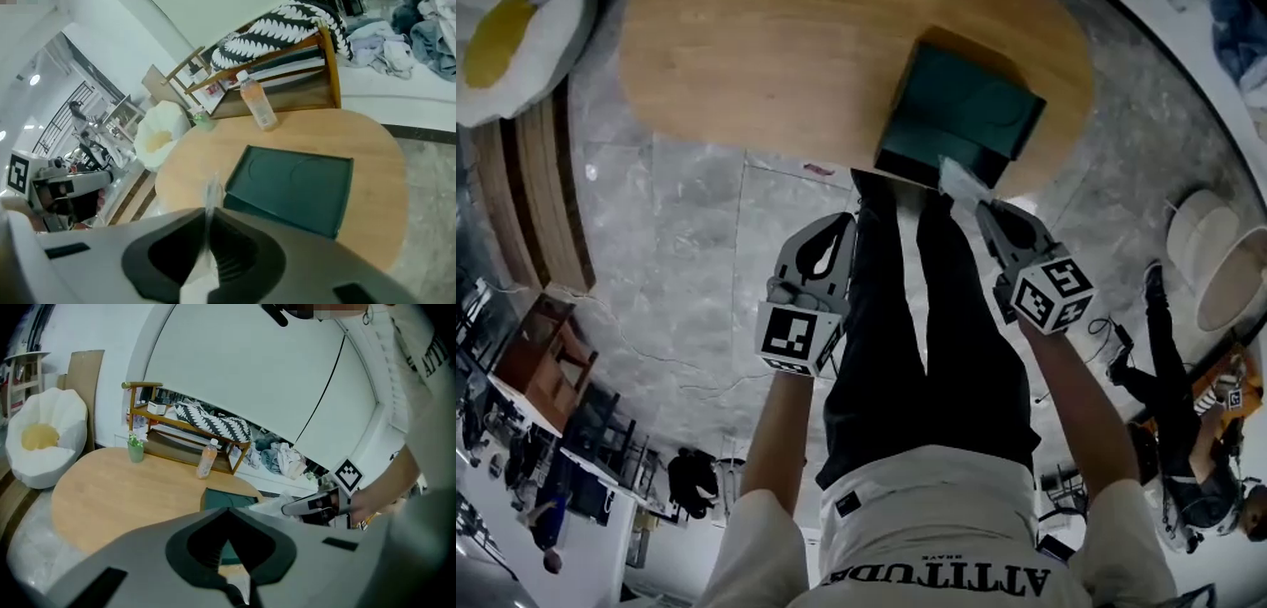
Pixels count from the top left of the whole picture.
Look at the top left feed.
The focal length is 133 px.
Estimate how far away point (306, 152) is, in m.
0.32
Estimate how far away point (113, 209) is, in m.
1.58
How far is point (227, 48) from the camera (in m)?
0.37
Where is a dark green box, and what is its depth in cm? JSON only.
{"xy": [291, 184], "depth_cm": 23.8}
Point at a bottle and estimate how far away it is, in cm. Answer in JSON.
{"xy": [256, 101], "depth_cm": 36.9}
